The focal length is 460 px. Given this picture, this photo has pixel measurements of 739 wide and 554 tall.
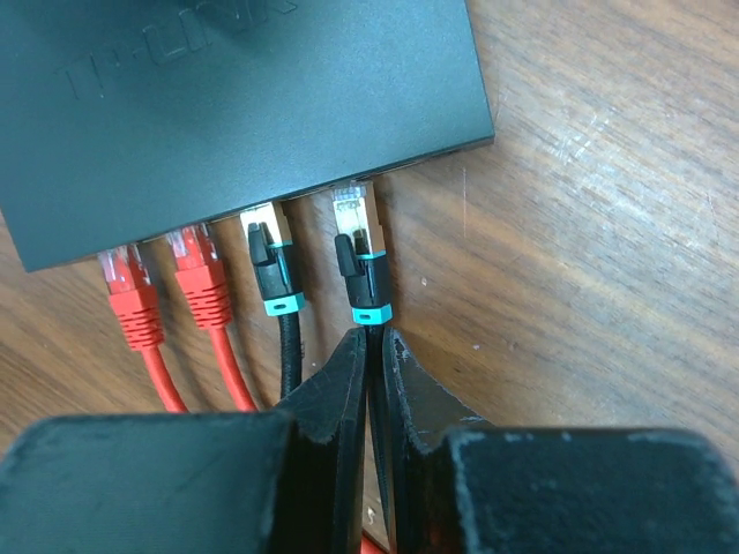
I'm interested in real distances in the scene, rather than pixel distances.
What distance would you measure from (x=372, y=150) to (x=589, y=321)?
8.3 centimetres

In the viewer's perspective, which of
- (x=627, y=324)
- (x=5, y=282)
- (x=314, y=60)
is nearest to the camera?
(x=314, y=60)

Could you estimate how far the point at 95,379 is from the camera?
0.188 m

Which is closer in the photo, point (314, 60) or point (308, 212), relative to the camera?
point (314, 60)

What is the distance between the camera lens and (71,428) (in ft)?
0.110

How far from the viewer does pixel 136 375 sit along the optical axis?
183 mm

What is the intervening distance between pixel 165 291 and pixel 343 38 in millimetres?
113

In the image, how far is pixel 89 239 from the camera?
0.143 meters

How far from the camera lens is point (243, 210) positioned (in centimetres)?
13.3

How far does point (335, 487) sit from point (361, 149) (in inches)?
3.41

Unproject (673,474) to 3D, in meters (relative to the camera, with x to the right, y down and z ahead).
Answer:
(0.021, 0.013, 0.032)

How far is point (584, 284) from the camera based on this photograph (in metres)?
0.135

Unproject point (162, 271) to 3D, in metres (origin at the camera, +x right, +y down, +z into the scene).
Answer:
(-0.081, -0.005, 0.169)

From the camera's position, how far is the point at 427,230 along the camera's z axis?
0.468 ft

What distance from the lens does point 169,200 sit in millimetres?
132

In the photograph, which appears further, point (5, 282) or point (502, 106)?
point (5, 282)

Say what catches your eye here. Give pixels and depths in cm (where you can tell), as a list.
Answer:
- black cable (372, 317)
- switch port (349, 173): 11.9 cm
- plug (356, 231): 13.3 cm

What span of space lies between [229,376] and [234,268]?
3.8cm
